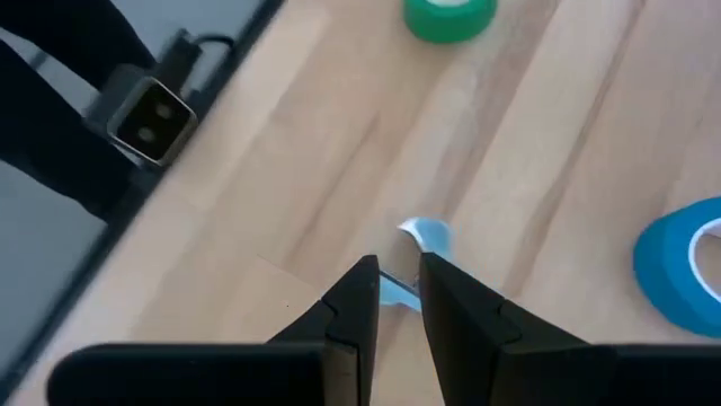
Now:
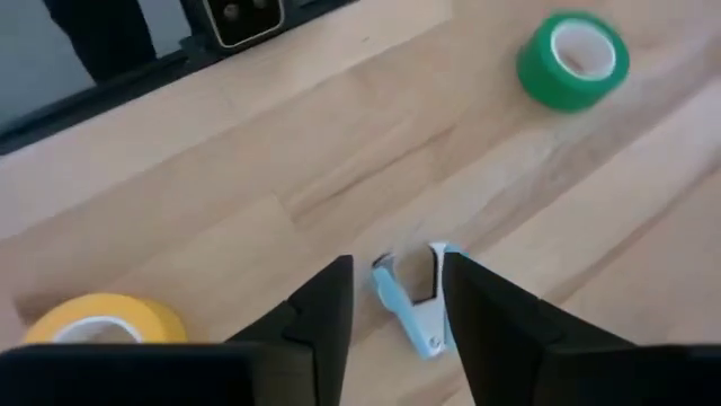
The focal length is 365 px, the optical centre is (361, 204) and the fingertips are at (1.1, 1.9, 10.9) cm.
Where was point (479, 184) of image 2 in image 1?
[426, 147]
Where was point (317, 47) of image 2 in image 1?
[235, 116]
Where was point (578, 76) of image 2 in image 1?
[462, 2]
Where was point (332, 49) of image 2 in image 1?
[247, 109]
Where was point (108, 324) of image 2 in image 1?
out of view
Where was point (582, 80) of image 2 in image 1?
[468, 3]
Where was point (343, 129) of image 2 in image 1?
[287, 171]
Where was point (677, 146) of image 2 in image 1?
[592, 5]
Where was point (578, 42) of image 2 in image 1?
out of view
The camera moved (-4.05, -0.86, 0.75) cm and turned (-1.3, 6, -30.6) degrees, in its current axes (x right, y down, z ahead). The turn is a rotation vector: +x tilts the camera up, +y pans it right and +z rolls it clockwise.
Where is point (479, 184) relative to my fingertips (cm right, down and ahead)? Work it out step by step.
Match in image 1: (426, 147)
Lens distortion: small
With the camera's turn undone = (426, 147) rotated by (1.3, -6, 30.6) degrees = (411, 171)
Disparity in x = 411 - 479 = -68 px
Pixels from centre = 411 - 361 = 50 px
Depth = (focal length * move right - pixels from centre * move ahead) / disparity = (365 * (-4.05) - 50 * 0.75) / (-68) = (-1478.25 - 37.5) / (-68) = -1515.75 / (-68) = 22.3 cm
Right of the camera = (x - centre x) * depth / focal length = (479 - 361) * 22.3 / 365 = 7.2 cm
Down from the camera = (y - centre y) * depth / focal length = (184 - 204) * 22.3 / 365 = -1.2 cm
Offset = (right, down, depth) - fingertips = (7.2, -1.2, 22.3) - (1.1, 1.9, 10.9) = (6.1, -3.1, 11.4) cm
Would closing now pinch that exact spot? no
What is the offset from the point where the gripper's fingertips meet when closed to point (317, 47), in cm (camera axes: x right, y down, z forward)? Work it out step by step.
Match in image 1: (235, 116)
Lens distortion: small
With the camera's turn undone = (235, 116) rotated by (1.3, -6, 30.6) degrees = (260, 40)
Disparity in x = 260 - 317 = -57 px
Pixels from centre = 260 - 361 = -101 px
Depth = (focal length * move right - pixels from centre * move ahead) / disparity = (365 * (-4.05) - (-101) * 0.75) / (-57) = (-1478.25 - (-75.75)) / (-57) = -1402.5 / (-57) = 24.6 cm
Right of the camera = (x - centre x) * depth / focal length = (317 - 361) * 24.6 / 365 = -3.0 cm
Down from the camera = (y - centre y) * depth / focal length = (47 - 204) * 24.6 / 365 = -10.6 cm
Offset = (right, down, depth) - fingertips = (-3.0, -10.6, 24.6) - (1.1, 1.9, 10.9) = (-4.1, -12.5, 13.7) cm
Would closing now pinch that exact spot? no
